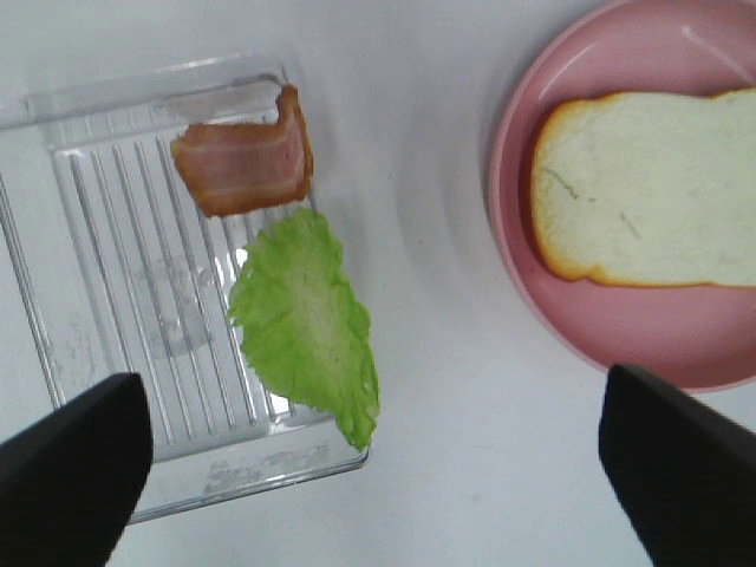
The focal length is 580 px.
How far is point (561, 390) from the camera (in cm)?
33.0
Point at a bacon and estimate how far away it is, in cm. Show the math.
Position in the image: (238, 168)
Edges: (235, 124), (269, 206)
Size in the image = sqrt((269 - 235)^2 + (206 - 124)^2) = 89 px
True size ≈ 4.5 cm
Distance from the camera = focal length * true size / size in the image = 580 * 4.5 / 89 = 29.3 cm
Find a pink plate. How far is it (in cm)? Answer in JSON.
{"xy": [691, 336], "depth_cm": 32.5}
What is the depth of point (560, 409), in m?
0.331
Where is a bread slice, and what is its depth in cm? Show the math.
Position in the image: (644, 176)
Edges: (643, 92), (643, 285)
Size in the image = 285 - 92 = 193 px
True size ≈ 9.8 cm
Distance from the camera = focal length * true size / size in the image = 580 * 9.8 / 193 = 29.5 cm
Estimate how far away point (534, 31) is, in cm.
31.5
